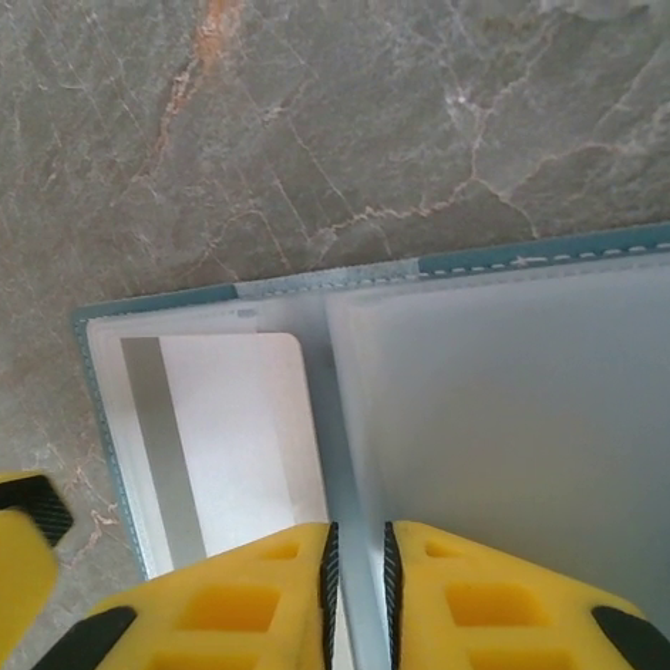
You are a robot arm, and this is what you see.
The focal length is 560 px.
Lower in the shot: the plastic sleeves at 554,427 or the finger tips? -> the finger tips
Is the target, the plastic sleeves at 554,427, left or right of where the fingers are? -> right
